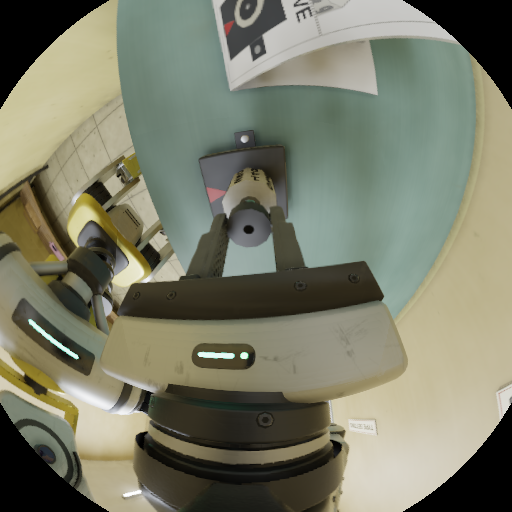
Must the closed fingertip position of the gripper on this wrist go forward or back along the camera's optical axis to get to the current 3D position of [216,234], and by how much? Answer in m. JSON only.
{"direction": "back", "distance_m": 0.029}

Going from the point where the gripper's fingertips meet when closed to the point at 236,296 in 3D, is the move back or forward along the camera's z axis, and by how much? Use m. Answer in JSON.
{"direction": "back", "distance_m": 0.088}

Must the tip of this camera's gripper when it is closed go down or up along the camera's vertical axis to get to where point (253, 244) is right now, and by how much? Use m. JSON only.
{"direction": "down", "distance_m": 0.022}

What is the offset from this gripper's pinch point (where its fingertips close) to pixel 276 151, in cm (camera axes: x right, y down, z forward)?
(2.9, -8.8, 2.8)

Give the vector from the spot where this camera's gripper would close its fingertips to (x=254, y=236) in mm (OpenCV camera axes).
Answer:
(4, 16, -8)

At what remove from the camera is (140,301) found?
6.5 cm

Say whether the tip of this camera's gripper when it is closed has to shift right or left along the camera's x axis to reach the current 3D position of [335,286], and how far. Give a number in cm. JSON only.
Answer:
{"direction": "right", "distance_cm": 3.3}

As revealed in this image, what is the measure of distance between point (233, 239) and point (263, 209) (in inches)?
1.35

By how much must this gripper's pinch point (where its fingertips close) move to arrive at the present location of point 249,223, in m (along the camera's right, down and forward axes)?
(0.001, 0.006, -0.016)

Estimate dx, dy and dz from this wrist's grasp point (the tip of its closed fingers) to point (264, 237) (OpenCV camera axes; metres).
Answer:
(0.012, 0.016, -0.007)

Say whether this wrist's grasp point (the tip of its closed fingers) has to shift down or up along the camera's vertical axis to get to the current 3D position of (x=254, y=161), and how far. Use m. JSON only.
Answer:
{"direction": "up", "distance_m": 0.078}

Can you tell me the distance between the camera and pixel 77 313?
14.7cm

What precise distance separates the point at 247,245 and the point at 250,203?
0.115ft

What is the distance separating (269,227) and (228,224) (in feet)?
0.10

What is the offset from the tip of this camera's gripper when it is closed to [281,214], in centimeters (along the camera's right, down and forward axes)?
(2.4, 0.1, -2.2)

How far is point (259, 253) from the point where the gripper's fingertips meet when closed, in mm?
161

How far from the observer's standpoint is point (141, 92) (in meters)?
0.13

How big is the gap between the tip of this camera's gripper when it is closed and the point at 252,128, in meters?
0.13

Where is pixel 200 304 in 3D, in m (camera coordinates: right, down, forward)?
(-0.020, 0.018, 0.060)

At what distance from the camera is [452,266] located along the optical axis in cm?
26.2
